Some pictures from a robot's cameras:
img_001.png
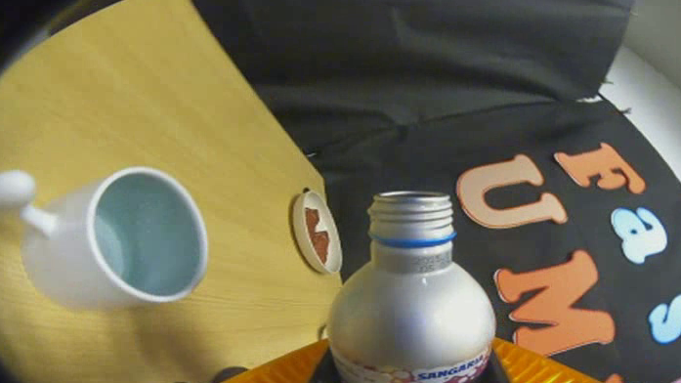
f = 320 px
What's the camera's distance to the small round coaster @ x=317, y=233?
26.9 inches
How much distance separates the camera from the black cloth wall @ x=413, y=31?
28.1 inches
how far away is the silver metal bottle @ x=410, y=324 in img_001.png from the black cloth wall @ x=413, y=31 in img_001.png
32.6 inches
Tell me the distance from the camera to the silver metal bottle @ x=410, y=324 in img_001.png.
3.5 inches
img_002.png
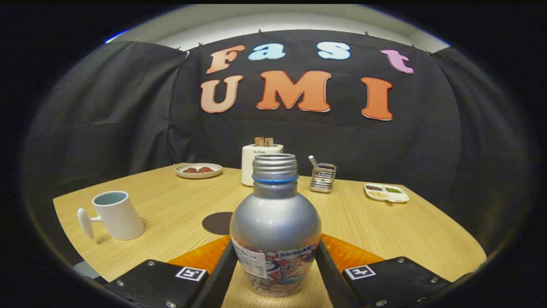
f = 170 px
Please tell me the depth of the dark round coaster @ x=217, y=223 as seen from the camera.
12.2 inches
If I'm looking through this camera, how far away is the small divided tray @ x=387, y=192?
20.4 inches
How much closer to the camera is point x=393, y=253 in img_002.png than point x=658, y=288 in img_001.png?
14.0 inches
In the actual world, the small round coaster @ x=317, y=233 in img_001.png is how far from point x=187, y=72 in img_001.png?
18.4 inches
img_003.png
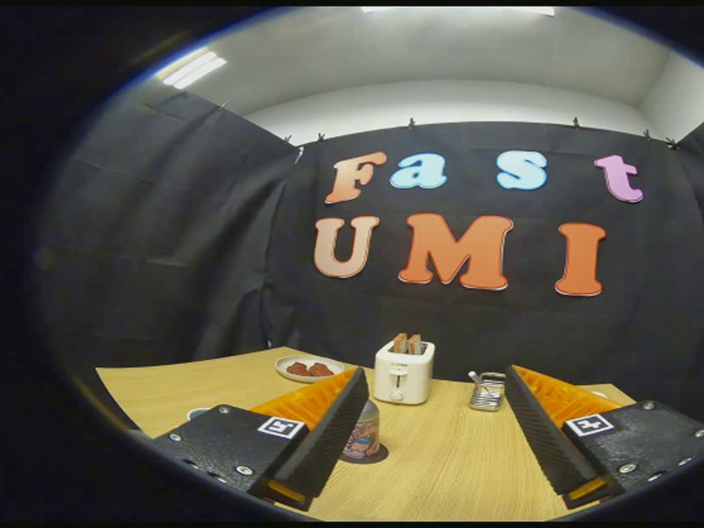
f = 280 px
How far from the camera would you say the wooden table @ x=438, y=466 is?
12.9 inches
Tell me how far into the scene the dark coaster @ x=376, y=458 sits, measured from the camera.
14.4 inches
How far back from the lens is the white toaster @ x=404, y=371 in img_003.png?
23.4 inches
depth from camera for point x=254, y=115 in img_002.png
37.8 inches
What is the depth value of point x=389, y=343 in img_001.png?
3.5 inches
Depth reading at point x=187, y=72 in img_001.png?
12.6 inches
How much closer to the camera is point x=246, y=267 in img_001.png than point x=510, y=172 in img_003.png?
17.4 inches
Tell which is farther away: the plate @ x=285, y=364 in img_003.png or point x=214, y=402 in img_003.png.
the plate @ x=285, y=364 in img_003.png
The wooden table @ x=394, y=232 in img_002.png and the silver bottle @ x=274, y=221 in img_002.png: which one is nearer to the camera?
the silver bottle
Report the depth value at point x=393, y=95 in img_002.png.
28.3 inches
